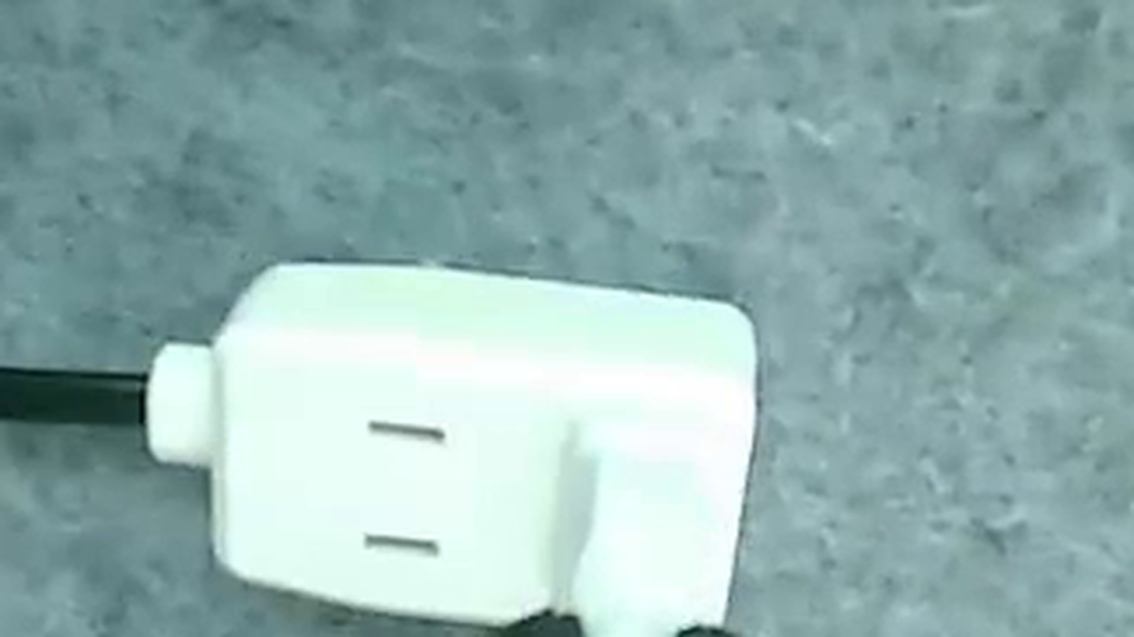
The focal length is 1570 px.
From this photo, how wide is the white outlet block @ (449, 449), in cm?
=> 3.3cm
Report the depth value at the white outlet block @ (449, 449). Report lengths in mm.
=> 141mm
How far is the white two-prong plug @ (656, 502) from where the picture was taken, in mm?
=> 131mm
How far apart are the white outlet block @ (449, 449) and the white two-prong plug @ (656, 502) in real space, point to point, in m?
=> 0.022m
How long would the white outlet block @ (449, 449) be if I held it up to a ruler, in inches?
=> 2.2in
